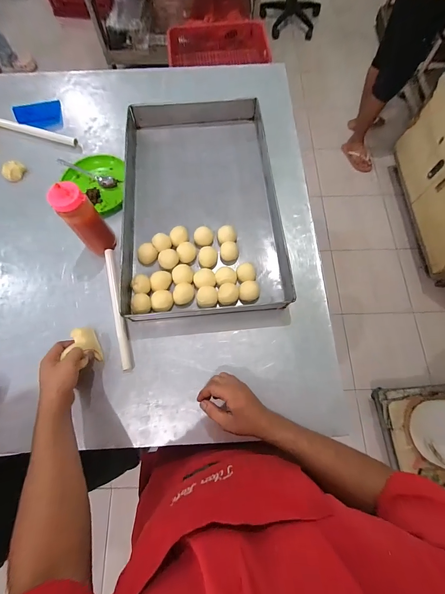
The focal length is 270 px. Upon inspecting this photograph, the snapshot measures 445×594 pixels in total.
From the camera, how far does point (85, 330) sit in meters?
0.557

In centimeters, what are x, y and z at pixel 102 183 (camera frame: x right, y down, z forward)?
(-31.5, -29.8, 70.4)

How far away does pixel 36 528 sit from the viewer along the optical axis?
1.110ft

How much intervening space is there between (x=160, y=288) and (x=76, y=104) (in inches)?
26.32

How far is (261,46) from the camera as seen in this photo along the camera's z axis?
1.574 metres

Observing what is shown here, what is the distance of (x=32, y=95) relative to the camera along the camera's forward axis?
0.841 metres

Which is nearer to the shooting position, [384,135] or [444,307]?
[444,307]

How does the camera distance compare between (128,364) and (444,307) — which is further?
(444,307)

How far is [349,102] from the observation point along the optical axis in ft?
6.118

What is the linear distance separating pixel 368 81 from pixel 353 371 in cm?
165.1

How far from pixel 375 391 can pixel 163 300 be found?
1.174m

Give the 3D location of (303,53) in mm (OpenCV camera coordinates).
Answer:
(619, -1874, 2059)

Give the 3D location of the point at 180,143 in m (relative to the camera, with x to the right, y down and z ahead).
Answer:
(-0.113, -0.413, 0.722)

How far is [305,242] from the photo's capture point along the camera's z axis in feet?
2.167

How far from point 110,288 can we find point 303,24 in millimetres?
2607

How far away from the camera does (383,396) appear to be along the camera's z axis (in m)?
1.212

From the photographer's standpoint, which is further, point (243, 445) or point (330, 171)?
point (330, 171)

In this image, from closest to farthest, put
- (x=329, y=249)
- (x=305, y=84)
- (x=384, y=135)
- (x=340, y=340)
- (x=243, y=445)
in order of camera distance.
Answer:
(x=243, y=445) → (x=340, y=340) → (x=329, y=249) → (x=384, y=135) → (x=305, y=84)

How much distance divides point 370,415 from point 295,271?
1055 mm

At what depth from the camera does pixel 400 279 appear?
150.0 cm

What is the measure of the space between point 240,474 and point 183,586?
0.180 metres

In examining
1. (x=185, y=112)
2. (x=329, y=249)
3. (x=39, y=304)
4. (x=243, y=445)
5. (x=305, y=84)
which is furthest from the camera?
(x=305, y=84)

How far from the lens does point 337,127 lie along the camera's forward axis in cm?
180.2
